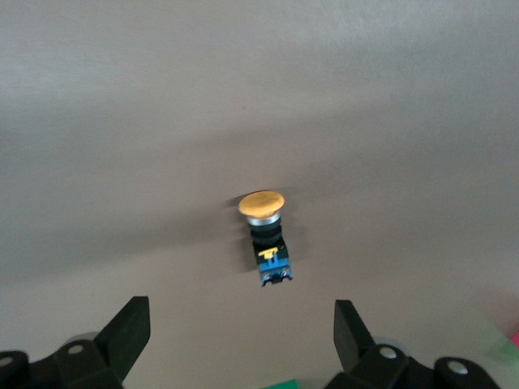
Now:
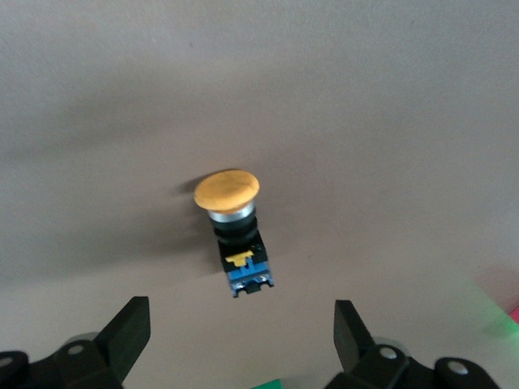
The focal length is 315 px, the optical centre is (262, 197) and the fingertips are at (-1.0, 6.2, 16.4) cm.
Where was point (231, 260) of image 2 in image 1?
[261, 254]
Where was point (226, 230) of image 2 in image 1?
[259, 231]
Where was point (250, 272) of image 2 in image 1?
[275, 266]
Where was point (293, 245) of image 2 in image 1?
[308, 253]
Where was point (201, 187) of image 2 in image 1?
[243, 201]
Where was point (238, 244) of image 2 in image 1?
[267, 243]
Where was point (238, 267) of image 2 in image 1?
[267, 259]
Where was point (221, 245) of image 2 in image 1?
[255, 244]
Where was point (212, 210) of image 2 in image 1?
[250, 216]
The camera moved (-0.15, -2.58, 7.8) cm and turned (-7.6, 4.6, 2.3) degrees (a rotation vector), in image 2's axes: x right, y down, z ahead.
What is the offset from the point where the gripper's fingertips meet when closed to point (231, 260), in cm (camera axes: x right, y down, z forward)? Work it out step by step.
Match in image 1: (261, 254)
Lens distortion: small
Without the rotation = (261, 254) rotated by (7.6, -4.6, -2.3) degrees = (237, 212)
Parallax in y = 212 - 260 = -48 px
Pixels from centre = 212 - 197 = 15 px
Depth = (focal length · move down - pixels from centre · move ahead) / parallax = (315 · (-2.58) - 15 · 7.8) / (-48) = (-812.7 - 117) / (-48) = -929.7 / (-48) = 19.4 cm
Right of the camera = (x - centre x) · depth / focal length = (231 - 262) · 19.4 / 315 = -1.9 cm
Down from the camera = (y - centre y) · depth / focal length = (260 - 197) · 19.4 / 315 = 3.9 cm
Offset = (right, down, depth) - fingertips = (-1.9, 3.9, 19.4) - (-1.0, 6.2, 16.4) = (-0.9, -2.3, 3.0) cm
Between the fingers? no
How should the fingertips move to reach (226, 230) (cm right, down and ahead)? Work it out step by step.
Match in image 1: (259, 231)
Lens distortion: small
Without the rotation = (259, 231) rotated by (7.6, -4.6, -2.3) degrees = (234, 190)
Parallax in y = 190 - 230 = -40 px
Pixels from centre = 190 - 197 = -7 px
Depth = (focal length · move down - pixels from centre · move ahead) / parallax = (315 · (-2.58) - (-7) · 7.8) / (-40) = (-812.7 - (-54.6)) / (-40) = -758.1 / (-40) = 19.0 cm
Right of the camera = (x - centre x) · depth / focal length = (226 - 262) · 19.0 / 315 = -2.2 cm
Down from the camera = (y - centre y) · depth / focal length = (230 - 197) · 19.0 / 315 = 2.0 cm
Offset = (right, down, depth) - fingertips = (-2.2, 2.0, 19.0) - (-1.0, 6.2, 16.4) = (-1.2, -4.2, 2.6) cm
Between the fingers? no
